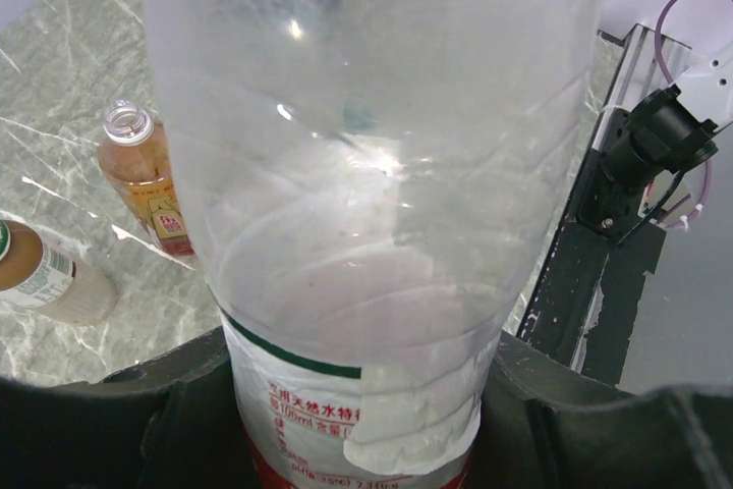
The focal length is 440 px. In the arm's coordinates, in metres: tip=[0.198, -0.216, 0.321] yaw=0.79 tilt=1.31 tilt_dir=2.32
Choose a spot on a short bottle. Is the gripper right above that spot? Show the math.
Short bottle: at (14, 267)
Spot straight below the gripper: (371, 298)
Error right in the picture: about -0.233 m
Error up in the picture: about 0.063 m
Picture right, in the arm's axes = (cos(yaw), sin(yaw)) = (cos(0.79), sin(0.79)) = (0.704, 0.710)
Picture up, in the arm's axes = (-sin(yaw), cos(yaw)) = (-0.710, 0.704)
Move = error right * picture right + error up * picture up = -0.233 * (0.704, 0.710) + 0.063 * (-0.710, 0.704) = (-0.209, -0.121) m
New position = tip + move = (0.198, -0.216) + (-0.209, -0.121) = (-0.011, -0.337) m
Distance to move = sqrt((-0.209)^2 + (-0.121)^2) = 0.241 m
Lined up (within 0.02 m)? 0.241 >= 0.02, so no
